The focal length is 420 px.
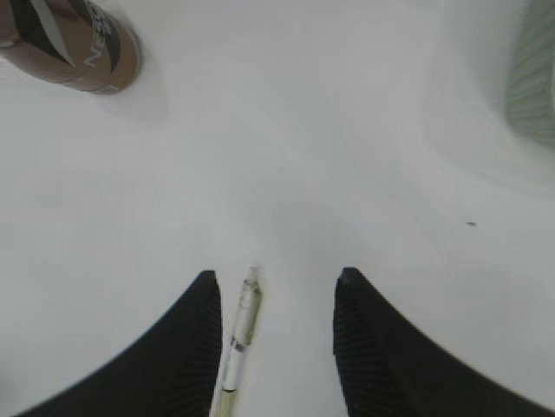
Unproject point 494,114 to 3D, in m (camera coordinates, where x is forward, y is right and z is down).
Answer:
(0.293, 0.147, -0.053)

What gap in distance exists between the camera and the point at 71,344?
0.352m

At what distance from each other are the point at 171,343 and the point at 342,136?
0.805ft

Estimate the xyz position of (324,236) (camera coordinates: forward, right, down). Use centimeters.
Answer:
(31.3, 3.3, 3.3)

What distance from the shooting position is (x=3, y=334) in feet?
1.188

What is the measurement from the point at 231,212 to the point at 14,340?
220 mm

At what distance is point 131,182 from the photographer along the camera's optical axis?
33.2 cm

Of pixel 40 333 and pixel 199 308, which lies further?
pixel 40 333

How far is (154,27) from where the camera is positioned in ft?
1.055

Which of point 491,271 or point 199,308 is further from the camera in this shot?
point 491,271

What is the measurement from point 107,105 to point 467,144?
268 millimetres

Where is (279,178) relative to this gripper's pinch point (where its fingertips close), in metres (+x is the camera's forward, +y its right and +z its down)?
(0.194, 0.001, -0.036)

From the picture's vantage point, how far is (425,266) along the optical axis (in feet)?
1.001

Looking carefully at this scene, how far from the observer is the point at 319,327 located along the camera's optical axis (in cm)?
31.9

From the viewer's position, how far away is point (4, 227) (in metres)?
0.354

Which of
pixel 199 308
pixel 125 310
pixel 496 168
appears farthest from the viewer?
pixel 125 310

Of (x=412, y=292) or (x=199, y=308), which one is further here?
(x=412, y=292)

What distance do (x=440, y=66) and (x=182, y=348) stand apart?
27.9 cm

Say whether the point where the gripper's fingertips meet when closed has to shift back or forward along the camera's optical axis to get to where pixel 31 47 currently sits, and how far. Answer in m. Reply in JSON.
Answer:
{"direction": "forward", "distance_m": 0.106}

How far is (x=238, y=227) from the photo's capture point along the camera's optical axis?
0.322 metres

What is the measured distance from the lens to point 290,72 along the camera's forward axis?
309 mm

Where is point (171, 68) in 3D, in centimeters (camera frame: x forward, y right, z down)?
(32.2, -8.1, -9.3)

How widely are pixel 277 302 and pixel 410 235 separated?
4.31 inches

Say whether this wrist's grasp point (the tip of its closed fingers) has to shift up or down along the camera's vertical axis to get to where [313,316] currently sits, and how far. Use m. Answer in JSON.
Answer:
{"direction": "down", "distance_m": 0.067}

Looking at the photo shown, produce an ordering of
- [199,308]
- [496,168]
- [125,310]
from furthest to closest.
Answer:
[125,310] > [496,168] > [199,308]

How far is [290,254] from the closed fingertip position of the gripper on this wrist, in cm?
19.8

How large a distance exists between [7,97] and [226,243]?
21.3 centimetres
